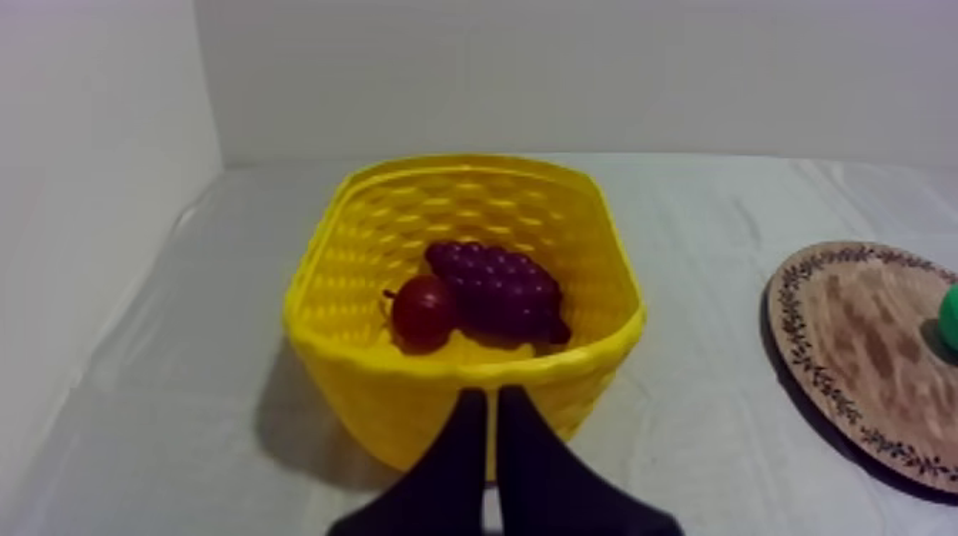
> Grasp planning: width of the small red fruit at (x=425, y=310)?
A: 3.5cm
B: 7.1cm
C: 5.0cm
C
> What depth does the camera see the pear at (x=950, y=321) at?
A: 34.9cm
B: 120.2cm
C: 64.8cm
A
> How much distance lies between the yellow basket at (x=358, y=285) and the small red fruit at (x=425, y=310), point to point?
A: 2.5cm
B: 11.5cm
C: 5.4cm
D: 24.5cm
C
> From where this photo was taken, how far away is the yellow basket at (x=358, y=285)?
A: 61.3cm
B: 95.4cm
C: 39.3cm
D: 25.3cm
C
